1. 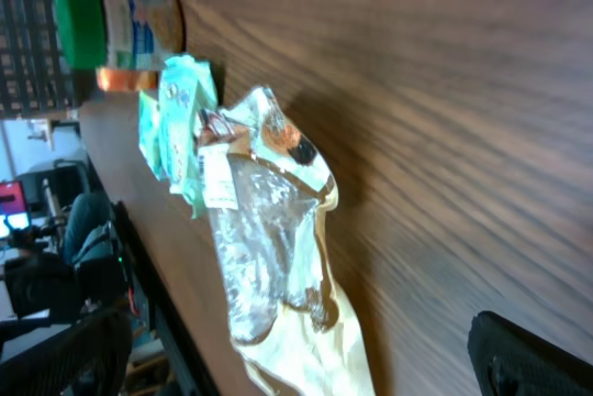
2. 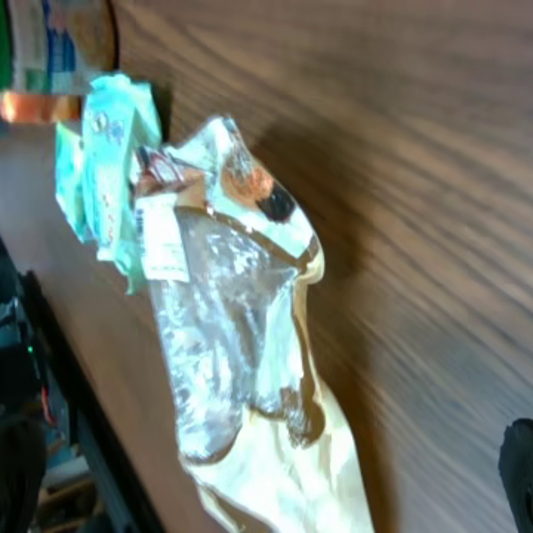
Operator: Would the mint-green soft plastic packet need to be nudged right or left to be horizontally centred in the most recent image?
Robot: Right.
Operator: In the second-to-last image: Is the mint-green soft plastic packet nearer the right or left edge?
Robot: Left.
